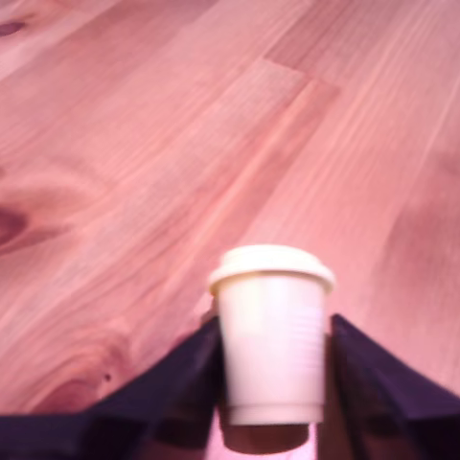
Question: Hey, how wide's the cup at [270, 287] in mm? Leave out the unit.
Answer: 26

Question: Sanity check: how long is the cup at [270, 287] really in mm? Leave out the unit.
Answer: 42

